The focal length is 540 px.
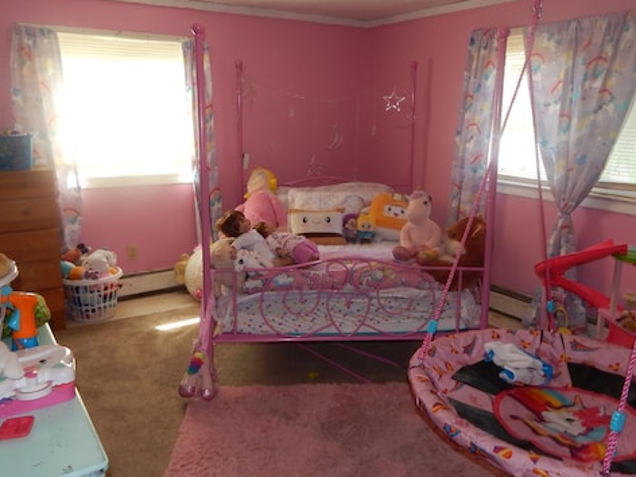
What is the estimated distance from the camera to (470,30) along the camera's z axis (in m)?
4.14

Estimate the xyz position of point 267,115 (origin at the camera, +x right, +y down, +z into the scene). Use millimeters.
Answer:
(-450, -1098, 4791)

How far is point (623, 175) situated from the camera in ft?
11.2

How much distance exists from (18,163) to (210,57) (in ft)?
5.67

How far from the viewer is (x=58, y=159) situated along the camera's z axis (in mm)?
3882

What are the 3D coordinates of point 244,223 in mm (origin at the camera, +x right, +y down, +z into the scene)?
(-430, -92, 3163)

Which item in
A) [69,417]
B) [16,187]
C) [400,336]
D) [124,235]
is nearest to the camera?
[69,417]

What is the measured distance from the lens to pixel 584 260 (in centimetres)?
276

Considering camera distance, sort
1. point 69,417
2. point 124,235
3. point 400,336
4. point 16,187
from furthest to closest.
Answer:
point 124,235 > point 16,187 > point 400,336 > point 69,417

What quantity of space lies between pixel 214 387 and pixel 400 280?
1154 millimetres

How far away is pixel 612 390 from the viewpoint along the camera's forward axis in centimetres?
223

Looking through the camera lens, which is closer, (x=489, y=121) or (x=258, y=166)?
(x=489, y=121)

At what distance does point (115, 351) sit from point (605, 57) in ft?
11.7

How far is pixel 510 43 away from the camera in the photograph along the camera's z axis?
3.94 m

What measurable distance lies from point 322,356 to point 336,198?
1414 millimetres

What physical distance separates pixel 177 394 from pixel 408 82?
10.7 feet

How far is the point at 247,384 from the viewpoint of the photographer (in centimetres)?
307

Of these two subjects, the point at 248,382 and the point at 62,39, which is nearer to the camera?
the point at 248,382

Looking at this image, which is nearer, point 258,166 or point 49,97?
point 49,97

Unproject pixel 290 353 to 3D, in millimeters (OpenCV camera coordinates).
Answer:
(-176, 729, 3447)

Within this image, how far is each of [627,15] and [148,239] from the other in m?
3.70

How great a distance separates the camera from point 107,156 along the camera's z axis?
417 cm

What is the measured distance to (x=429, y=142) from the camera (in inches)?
183
